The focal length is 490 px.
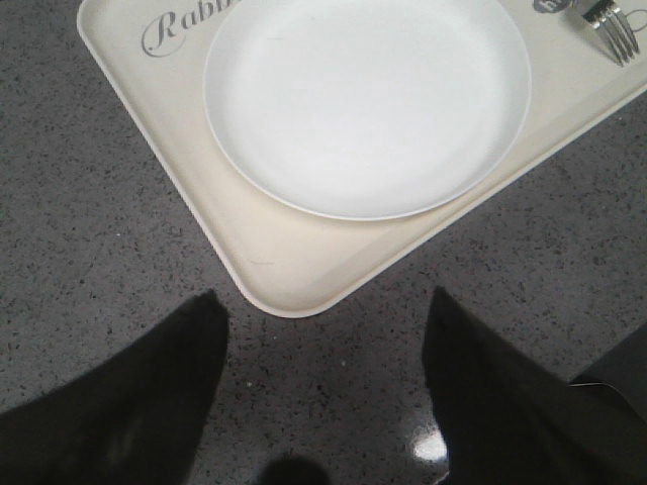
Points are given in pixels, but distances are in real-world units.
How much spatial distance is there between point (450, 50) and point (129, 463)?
290mm

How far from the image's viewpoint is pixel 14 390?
247 millimetres

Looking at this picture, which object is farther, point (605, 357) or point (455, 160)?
point (455, 160)

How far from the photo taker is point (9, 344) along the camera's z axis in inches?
10.09

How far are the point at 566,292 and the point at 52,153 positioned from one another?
297mm

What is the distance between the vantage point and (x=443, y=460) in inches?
8.71

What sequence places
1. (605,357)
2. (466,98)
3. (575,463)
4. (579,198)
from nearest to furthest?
(575,463) < (605,357) < (579,198) < (466,98)

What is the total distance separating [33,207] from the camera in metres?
0.286

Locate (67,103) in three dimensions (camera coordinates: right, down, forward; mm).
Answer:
(-161, -73, 312)

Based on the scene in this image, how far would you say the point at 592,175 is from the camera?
10.59 inches

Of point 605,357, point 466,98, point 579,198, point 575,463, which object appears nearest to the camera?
point 575,463

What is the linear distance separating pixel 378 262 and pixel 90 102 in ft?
0.673

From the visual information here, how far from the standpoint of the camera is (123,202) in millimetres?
283

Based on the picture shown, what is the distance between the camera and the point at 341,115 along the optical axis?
0.961ft

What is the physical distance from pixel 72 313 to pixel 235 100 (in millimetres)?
148

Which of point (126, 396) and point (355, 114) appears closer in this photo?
point (126, 396)

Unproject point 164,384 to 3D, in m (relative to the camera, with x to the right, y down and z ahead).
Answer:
(-0.028, 0.028, 0.086)

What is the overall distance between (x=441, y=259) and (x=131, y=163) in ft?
0.607

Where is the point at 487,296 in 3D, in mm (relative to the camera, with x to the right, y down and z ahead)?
(82, 38, 249)

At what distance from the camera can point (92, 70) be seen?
321 millimetres

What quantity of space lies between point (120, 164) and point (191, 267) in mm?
80

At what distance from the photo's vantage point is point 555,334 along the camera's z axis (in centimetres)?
24.0

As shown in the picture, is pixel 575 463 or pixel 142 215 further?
pixel 142 215
